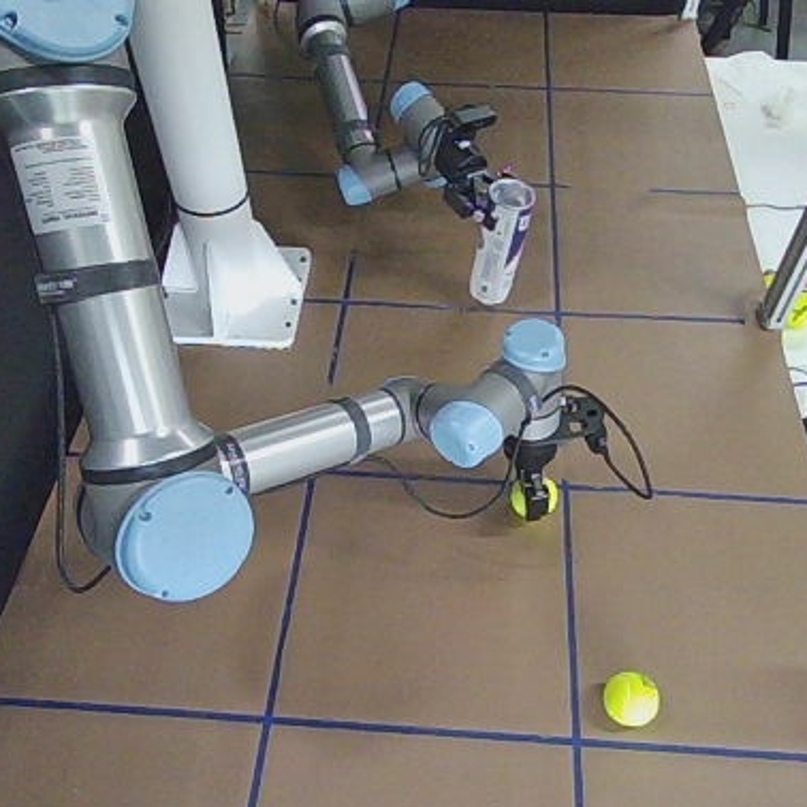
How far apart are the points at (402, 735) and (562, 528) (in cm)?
39.9
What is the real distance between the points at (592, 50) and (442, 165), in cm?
101.0
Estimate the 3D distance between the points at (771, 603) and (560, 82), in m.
1.460
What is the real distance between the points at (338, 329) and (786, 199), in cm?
115.3
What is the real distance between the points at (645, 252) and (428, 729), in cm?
106.3
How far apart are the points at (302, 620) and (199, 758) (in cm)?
22.4
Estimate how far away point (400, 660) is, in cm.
107.0
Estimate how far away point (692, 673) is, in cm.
106.4
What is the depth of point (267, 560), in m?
1.157
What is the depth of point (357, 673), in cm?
106.1
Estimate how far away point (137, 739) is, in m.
1.007
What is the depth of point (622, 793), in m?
0.974
